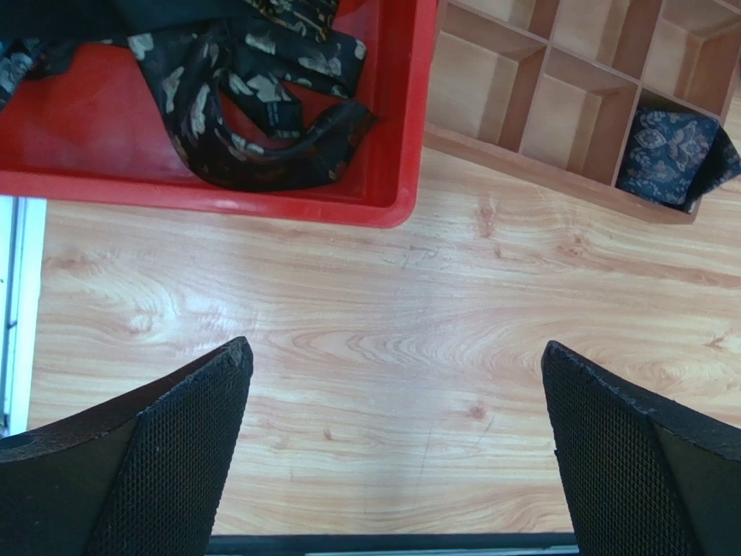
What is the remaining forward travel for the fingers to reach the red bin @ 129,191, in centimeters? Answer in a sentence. That'd be 13.7 cm.
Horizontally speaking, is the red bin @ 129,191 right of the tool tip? no
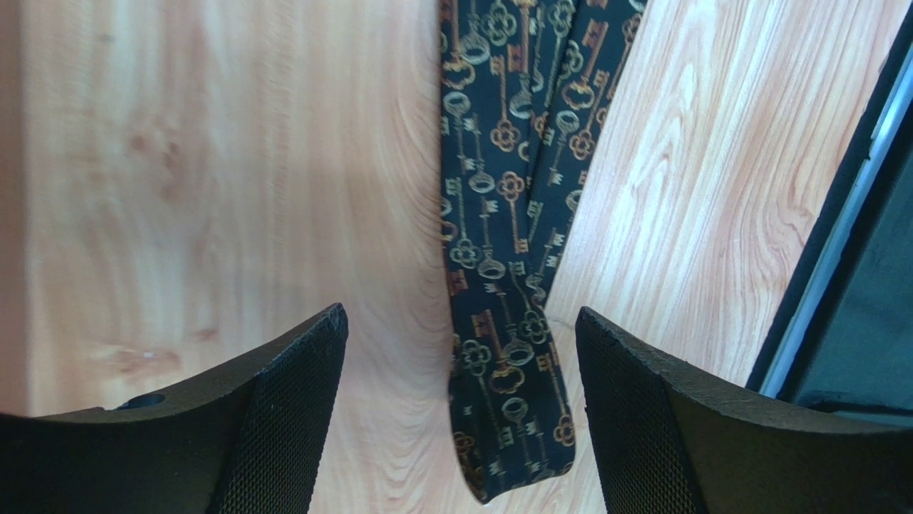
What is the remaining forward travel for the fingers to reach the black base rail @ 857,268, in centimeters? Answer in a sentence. That'd be 5.8 cm.
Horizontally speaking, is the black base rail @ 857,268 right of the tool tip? yes
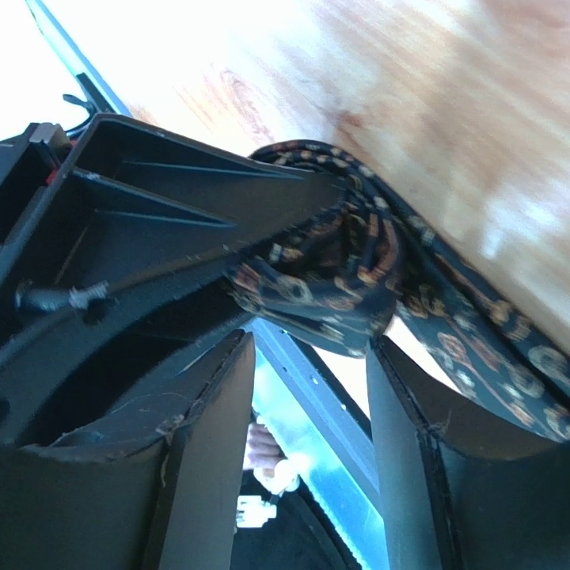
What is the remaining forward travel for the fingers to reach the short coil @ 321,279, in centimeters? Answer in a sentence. That'd be 1.2 cm.
